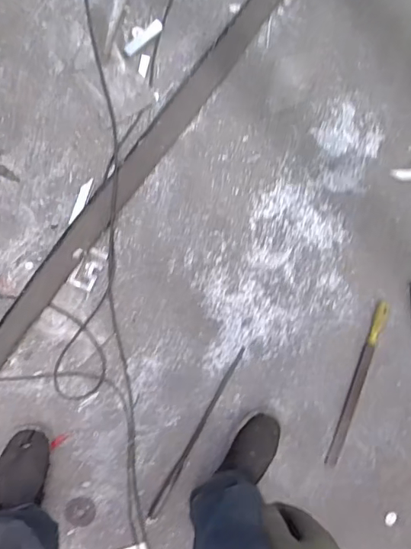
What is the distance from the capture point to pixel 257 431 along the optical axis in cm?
107.7

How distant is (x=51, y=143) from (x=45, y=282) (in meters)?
0.29

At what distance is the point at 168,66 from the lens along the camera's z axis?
1099mm

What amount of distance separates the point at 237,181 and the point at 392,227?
383 mm

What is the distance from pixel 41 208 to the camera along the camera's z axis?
1.06m

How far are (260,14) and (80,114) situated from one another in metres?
0.46

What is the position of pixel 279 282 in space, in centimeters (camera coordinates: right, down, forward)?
(16.6, 1.7, 113.3)

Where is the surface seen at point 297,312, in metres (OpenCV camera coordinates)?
(0.207, 0.086, 1.139)

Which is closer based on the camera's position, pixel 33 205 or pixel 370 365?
pixel 33 205

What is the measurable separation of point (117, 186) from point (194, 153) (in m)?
0.18

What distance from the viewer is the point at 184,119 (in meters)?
1.10

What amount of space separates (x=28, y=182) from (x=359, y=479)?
1.00 m

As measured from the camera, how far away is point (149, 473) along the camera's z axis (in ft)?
3.62

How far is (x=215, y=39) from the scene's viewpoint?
111.3cm

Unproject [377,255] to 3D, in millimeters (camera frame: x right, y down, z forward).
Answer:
(400, -44, 1174)

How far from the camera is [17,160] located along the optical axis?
1055mm

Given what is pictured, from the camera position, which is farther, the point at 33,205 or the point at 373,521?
the point at 373,521

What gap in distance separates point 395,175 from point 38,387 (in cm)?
93.6

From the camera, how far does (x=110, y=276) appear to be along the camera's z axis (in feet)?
3.54

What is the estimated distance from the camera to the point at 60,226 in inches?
41.94
